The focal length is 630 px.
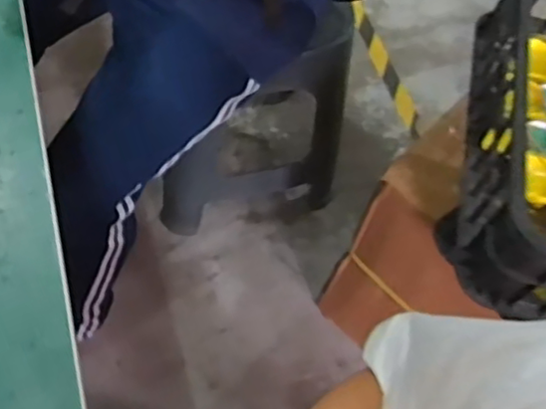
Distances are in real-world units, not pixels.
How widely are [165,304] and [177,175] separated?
27.1 centimetres

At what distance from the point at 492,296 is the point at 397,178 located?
0.25 meters

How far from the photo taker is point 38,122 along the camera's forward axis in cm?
58.6

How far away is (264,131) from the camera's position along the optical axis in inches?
60.05

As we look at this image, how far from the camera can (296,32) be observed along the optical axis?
0.88 metres

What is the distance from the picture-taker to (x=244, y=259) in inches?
53.73

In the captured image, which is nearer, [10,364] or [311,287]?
[10,364]

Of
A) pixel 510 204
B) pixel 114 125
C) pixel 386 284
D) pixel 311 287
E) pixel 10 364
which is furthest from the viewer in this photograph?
pixel 311 287

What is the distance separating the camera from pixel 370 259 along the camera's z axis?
1.07 meters

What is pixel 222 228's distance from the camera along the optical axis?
139.8cm

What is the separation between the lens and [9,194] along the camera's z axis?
1.792 feet

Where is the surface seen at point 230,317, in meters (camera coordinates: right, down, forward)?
(-0.091, 0.230, 1.301)

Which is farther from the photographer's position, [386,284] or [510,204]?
[386,284]

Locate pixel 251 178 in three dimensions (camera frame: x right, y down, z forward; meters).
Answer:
(-0.053, -0.058, 1.405)

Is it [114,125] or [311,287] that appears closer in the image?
[114,125]

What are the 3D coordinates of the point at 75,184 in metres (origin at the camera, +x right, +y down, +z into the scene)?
(-0.267, -0.027, 0.821)

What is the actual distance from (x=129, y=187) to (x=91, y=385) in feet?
1.66

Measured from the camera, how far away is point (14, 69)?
23.95 inches

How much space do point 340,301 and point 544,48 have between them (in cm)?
63.7

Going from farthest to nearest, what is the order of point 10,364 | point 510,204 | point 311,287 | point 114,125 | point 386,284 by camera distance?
1. point 311,287
2. point 386,284
3. point 114,125
4. point 510,204
5. point 10,364

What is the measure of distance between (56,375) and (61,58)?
119.4 cm

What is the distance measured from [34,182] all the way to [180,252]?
0.79 m

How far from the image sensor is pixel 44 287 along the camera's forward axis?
50.9 centimetres
